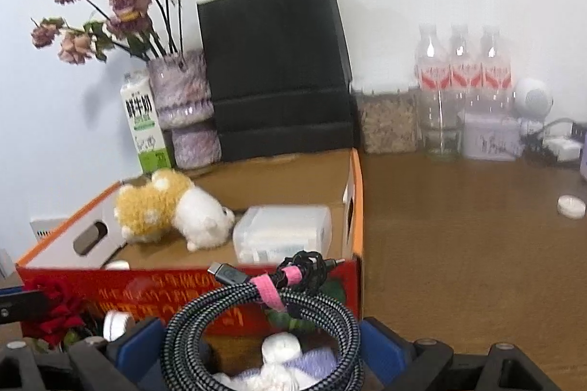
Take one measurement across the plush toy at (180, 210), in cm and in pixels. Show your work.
Actual size ≈ 13.7 cm
Endpoints: (116, 201), (234, 218)
Size in the image = √((234 - 116)² + (218 - 201)²) = 119 px
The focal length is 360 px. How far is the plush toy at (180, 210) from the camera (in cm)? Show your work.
Depth = focal length × actual size / size in the image = 360 × 13.7 / 119 = 41.4 cm
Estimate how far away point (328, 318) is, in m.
0.151
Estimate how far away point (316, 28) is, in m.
0.512
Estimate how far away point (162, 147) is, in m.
0.759
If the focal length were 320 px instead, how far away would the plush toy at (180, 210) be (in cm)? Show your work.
Depth = focal length × actual size / size in the image = 320 × 13.7 / 119 = 36.8 cm
